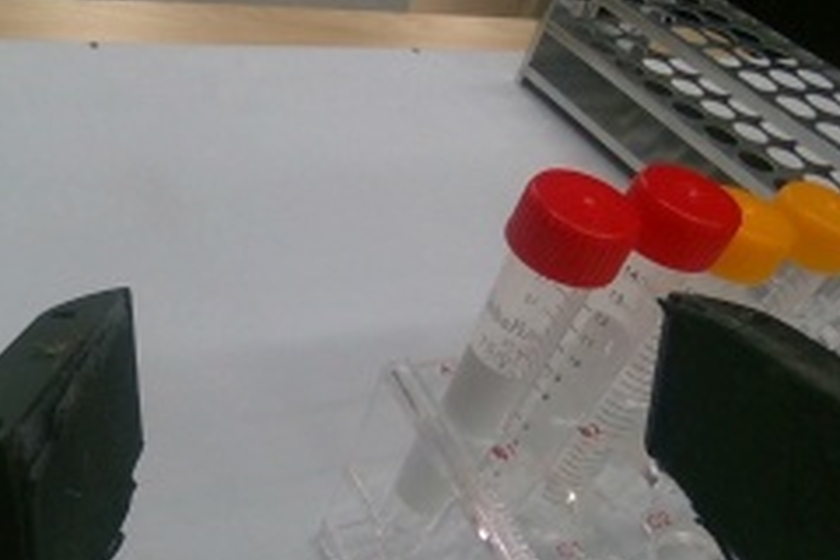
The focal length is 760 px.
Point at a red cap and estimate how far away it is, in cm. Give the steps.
Pixel: (572, 222)
Edges: (519, 202), (625, 255)
Apparent size = √((625 − 519)² + (255 − 202)²) = 119 px
True size ≈ 2.0 cm
Depth = focal length × true size ÷ apparent size = 760 × 2.0 ÷ 119 = 12.8 cm
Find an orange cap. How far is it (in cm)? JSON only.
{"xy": [764, 239], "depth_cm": 15.0}
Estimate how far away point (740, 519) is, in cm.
8.6
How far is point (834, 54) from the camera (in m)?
1.216
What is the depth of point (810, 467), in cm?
7.6
